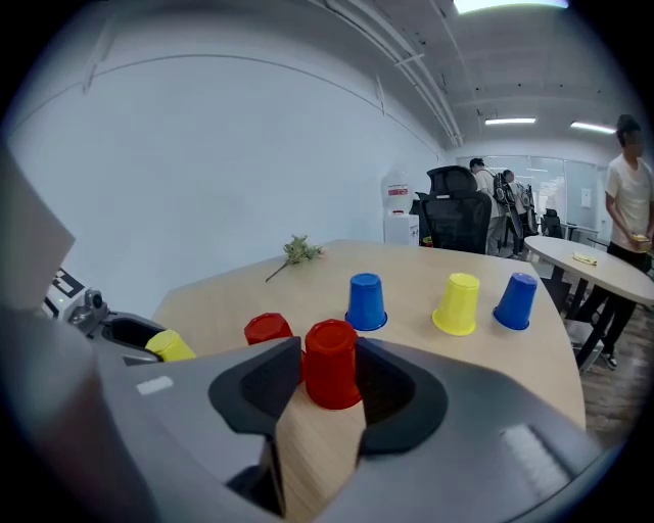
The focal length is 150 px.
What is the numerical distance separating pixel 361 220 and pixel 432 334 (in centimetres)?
123.4

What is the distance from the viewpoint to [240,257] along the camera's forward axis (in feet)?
2.53

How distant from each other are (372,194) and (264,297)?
137.5 centimetres

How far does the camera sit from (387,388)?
0.223 ft

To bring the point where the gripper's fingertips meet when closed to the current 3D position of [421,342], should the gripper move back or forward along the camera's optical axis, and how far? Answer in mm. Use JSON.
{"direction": "forward", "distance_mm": 79}

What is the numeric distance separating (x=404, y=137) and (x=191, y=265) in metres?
2.68

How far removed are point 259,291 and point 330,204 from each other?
869mm

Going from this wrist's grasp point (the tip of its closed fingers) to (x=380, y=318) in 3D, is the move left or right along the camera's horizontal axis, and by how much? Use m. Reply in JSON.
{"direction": "right", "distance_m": 0.092}

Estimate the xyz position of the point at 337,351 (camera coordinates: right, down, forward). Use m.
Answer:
(0.008, 0.071, 0.111)

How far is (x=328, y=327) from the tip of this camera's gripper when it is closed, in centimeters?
3.5

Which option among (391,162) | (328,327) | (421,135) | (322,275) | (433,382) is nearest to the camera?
(433,382)

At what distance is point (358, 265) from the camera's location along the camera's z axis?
53.2 centimetres

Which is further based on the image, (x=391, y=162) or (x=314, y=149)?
(x=391, y=162)

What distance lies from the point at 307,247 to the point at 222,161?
0.64 m

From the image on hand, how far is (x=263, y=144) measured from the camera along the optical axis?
72.7 cm

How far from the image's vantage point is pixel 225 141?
60.0cm

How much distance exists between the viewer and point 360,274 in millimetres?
251

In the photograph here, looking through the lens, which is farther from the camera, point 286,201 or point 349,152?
point 349,152

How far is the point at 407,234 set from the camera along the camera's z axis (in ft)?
4.58

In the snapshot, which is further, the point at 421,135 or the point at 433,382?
the point at 421,135

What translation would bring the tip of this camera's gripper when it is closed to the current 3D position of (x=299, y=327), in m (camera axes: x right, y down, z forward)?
(-0.041, 0.065, 0.154)

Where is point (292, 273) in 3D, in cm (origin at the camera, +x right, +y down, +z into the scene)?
(-12.0, 4.2, 53.2)

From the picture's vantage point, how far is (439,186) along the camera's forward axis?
0.75 m

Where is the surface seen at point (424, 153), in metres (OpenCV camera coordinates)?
(1.762, -1.946, 2.175)

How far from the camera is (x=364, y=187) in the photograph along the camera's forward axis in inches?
50.89

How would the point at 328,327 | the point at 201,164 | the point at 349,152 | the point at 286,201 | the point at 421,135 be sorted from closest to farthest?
the point at 328,327
the point at 201,164
the point at 286,201
the point at 349,152
the point at 421,135

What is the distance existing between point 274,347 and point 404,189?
64.92 inches
